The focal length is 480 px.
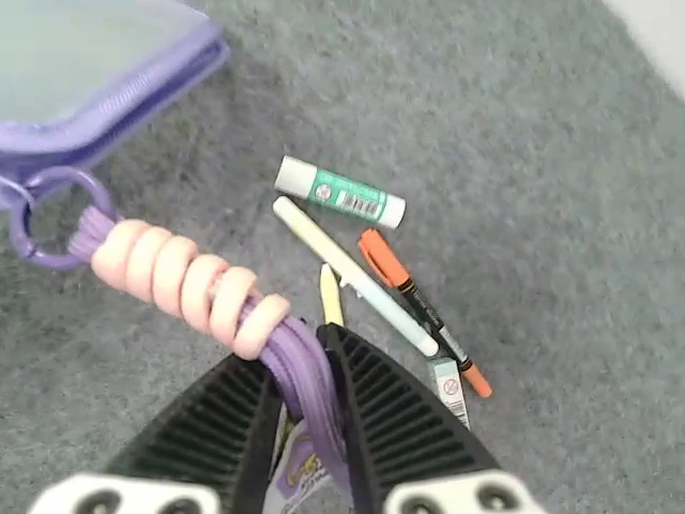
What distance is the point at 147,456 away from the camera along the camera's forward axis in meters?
0.082

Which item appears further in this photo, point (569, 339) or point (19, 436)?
point (569, 339)

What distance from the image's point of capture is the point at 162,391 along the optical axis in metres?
0.291

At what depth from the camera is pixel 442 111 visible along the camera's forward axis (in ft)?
1.138

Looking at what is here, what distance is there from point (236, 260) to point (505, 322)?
194 millimetres

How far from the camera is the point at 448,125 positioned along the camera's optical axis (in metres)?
0.347

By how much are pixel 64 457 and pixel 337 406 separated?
0.240 metres

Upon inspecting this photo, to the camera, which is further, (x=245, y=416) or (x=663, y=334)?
(x=663, y=334)

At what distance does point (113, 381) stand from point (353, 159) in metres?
0.203

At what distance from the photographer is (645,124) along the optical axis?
0.390 m

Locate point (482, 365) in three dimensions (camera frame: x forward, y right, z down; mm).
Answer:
(342, 102, 80)

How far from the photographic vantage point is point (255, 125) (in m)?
0.313

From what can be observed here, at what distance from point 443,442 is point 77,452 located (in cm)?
26.6

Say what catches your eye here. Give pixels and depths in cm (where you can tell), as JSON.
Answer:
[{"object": "glue stick", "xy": [339, 193], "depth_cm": 29.7}, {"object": "zip cord", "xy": [305, 369]}]

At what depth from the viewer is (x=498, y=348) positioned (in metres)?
0.346

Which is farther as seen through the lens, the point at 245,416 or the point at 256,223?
the point at 256,223

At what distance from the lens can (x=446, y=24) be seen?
352 millimetres

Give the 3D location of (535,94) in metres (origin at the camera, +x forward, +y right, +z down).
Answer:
(0.367, 0.150, -0.118)
